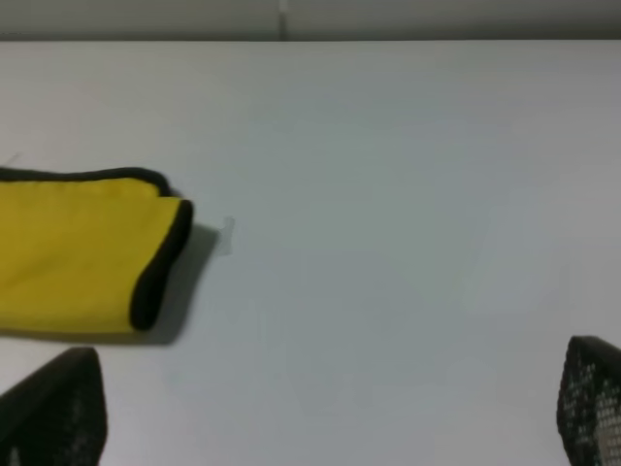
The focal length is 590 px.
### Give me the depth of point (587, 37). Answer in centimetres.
70.1

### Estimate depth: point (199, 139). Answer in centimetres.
55.3

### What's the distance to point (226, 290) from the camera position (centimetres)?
43.4

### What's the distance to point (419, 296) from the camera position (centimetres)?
42.6

